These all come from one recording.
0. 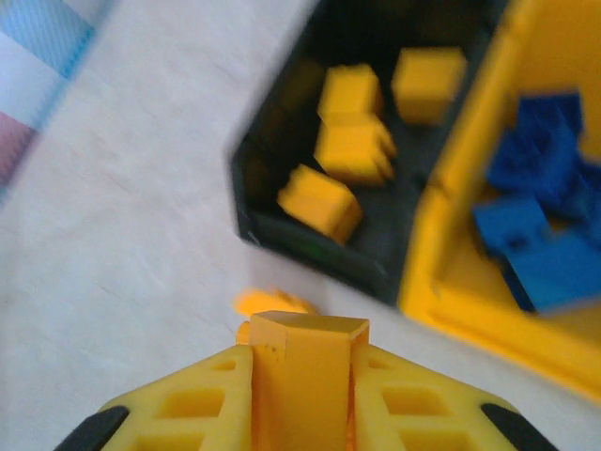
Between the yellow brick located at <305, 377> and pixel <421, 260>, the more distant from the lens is pixel <421, 260>.
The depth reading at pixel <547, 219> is 7.8 inches.
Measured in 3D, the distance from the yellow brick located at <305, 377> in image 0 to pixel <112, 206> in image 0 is 13.8 inches.
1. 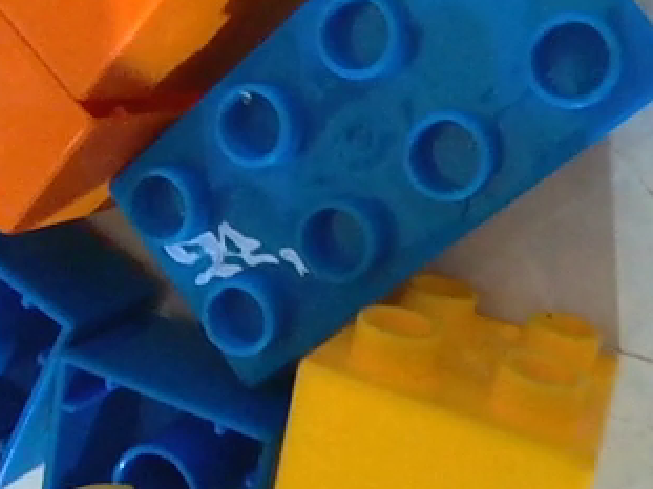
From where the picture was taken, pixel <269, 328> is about 3.9 inches away.
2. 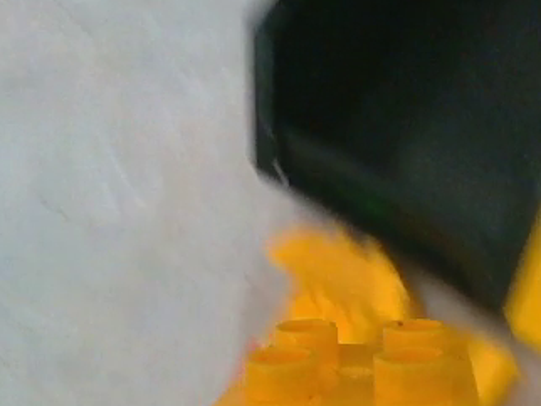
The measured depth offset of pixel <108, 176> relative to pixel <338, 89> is 3.0 inches.
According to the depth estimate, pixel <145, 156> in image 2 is 13.6 inches from the camera.
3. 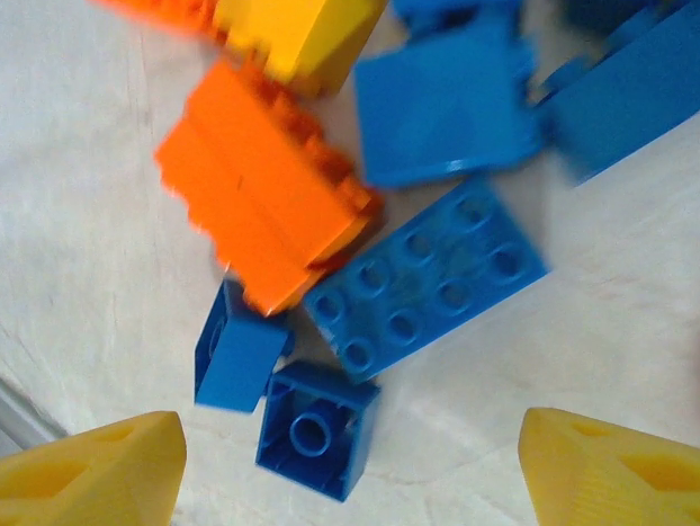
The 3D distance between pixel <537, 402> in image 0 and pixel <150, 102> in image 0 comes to 16.4 inches.
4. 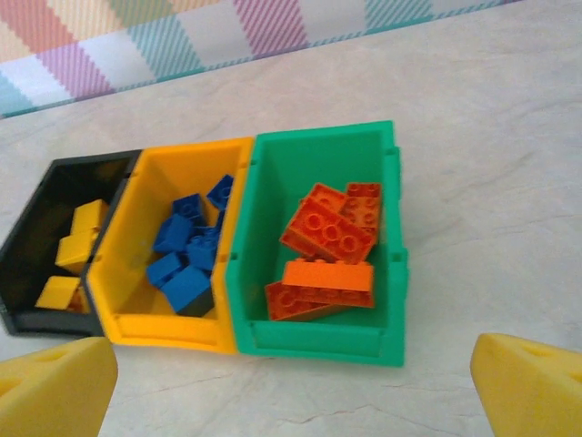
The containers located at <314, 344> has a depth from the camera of 9.6 inches.
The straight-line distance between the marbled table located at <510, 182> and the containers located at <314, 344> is 9.0 inches.
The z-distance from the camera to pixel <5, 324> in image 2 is 13.9 inches.
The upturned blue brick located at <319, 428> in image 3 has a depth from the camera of 5.5 inches.
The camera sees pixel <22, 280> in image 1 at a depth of 4.5 inches.
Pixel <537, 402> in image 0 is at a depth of 7.5 inches.
